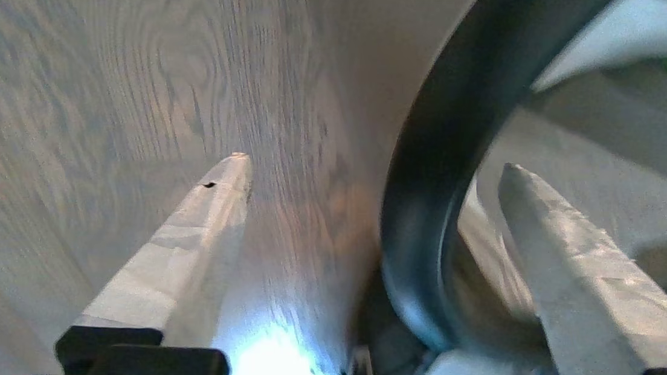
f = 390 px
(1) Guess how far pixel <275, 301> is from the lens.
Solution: around 0.672 meters
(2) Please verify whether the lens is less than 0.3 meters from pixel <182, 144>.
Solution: no
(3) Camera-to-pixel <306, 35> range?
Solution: around 0.407 meters
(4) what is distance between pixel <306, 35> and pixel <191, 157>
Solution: around 0.205 meters
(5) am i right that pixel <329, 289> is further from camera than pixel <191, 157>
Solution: yes
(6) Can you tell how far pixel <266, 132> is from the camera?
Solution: around 0.474 meters
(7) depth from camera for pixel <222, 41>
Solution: around 0.404 meters
